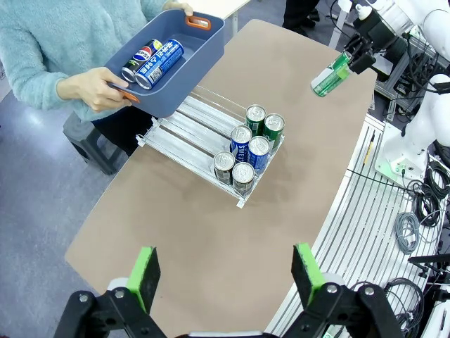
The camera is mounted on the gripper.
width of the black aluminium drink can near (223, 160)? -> ~0.045 meters
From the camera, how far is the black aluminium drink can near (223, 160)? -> ~0.601 meters
